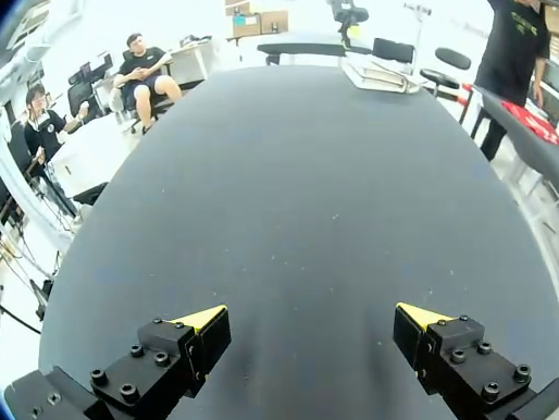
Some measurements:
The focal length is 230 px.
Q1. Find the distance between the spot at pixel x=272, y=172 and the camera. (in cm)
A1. I'd say 28.5 centimeters.

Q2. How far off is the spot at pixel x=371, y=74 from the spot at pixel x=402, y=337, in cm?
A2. Straight line: 58.1 centimeters.

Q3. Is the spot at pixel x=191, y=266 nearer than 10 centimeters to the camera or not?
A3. nope

